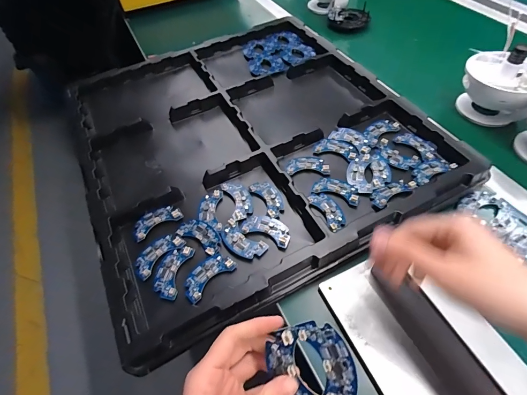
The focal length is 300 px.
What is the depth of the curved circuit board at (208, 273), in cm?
35.5
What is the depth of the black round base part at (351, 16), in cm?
74.8
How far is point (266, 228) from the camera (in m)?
0.384
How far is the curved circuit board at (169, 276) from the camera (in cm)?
36.1
